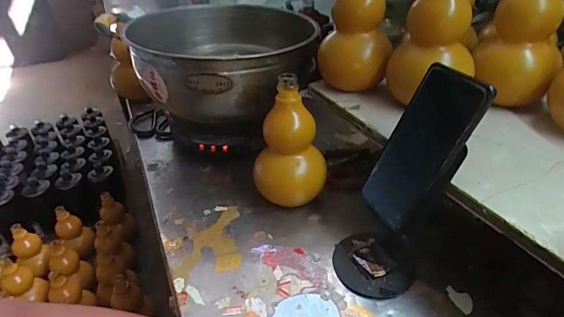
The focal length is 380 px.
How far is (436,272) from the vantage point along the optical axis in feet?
1.509

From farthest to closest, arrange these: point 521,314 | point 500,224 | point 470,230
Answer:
point 470,230 > point 521,314 > point 500,224

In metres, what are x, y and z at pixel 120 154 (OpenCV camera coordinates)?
(-0.661, -0.017, 1.579)

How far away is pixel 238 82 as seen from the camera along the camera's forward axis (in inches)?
21.07

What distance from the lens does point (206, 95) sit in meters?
0.533

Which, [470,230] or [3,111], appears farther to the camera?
[3,111]

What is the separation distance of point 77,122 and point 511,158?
4.559 ft

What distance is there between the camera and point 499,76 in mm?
457

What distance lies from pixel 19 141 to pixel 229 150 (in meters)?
1.074

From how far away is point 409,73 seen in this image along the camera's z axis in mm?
494

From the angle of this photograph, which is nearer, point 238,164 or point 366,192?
point 366,192

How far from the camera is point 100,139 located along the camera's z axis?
127.8cm

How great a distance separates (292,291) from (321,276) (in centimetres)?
3.8

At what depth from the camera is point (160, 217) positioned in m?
0.516

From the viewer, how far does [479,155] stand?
1.316 feet

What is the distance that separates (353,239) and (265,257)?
11.1 cm

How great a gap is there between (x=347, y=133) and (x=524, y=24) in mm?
344

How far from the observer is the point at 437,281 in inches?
18.05

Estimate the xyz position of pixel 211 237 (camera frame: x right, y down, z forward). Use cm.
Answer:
(-8.9, 10.0, 48.7)

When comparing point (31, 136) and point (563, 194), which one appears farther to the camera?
point (31, 136)

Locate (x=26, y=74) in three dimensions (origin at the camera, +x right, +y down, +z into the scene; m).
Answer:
(-1.525, -0.500, 2.299)

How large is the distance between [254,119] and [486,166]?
33.3cm

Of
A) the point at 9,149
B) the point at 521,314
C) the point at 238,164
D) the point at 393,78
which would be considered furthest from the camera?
the point at 9,149
